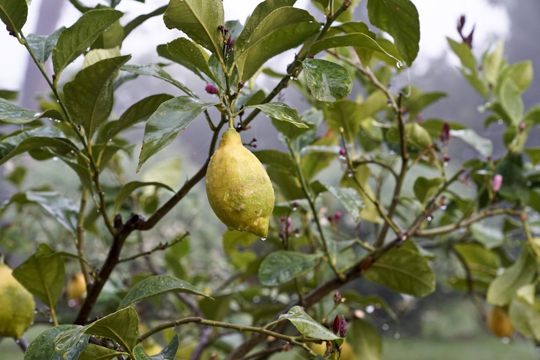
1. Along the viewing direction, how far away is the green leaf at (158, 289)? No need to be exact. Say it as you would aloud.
seven hundred thirty-five millimetres
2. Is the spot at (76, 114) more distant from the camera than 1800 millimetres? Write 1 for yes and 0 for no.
0
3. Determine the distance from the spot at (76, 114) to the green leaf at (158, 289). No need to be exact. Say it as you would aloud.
two hundred eight millimetres
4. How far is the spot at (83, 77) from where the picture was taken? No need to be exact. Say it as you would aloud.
seven hundred sixty-two millimetres
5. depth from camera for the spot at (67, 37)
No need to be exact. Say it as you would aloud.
seven hundred eighty-six millimetres
